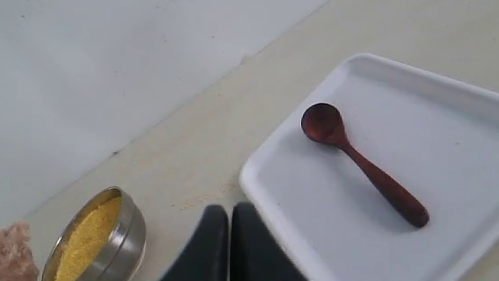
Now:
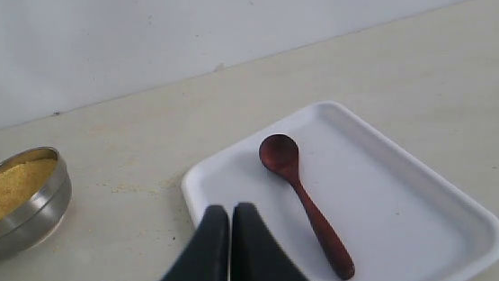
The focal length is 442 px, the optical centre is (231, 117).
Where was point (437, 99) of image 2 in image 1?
[467, 12]
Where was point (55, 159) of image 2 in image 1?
[120, 196]
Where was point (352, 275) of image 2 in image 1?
[427, 220]
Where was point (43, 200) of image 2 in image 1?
[121, 236]
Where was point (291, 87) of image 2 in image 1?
[317, 53]
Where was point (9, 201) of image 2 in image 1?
[93, 246]
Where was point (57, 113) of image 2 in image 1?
[115, 152]
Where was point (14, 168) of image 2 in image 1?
[89, 216]
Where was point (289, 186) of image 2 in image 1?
[340, 152]
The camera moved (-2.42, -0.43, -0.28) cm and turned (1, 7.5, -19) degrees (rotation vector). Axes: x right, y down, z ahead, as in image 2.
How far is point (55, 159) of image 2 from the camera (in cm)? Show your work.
In image 1: (120, 196)
Lens distortion: small
With the camera's turn undone = (120, 196) rotated by (-1, -7.5, 19) degrees = (34, 155)
Parallax in x = 34 - 55 = -21 px
Pixels from centre = 34 - 231 = -197 px
Depth = (focal length · move right - pixels from centre · move ahead) / parallax = (442 · (-2.42) - (-197) · (-0.28)) / (-21) = (-1069.64 - 55.16) / (-21) = -1124.8 / (-21) = 53.6 cm
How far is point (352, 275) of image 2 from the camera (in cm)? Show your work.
In image 1: (427, 220)
Lens distortion: small
With the camera's turn undone = (427, 220) rotated by (-1, -7.5, 19) degrees = (320, 270)
Parallax in x = 320 - 352 = -32 px
Pixels from centre = 320 - 231 = 89 px
Depth = (focal length · move right - pixels from centre · move ahead) / parallax = (442 · (-2.42) - 89 · (-0.28)) / (-32) = (-1069.64 - (-24.92)) / (-32) = -1044.72 / (-32) = 32.6 cm
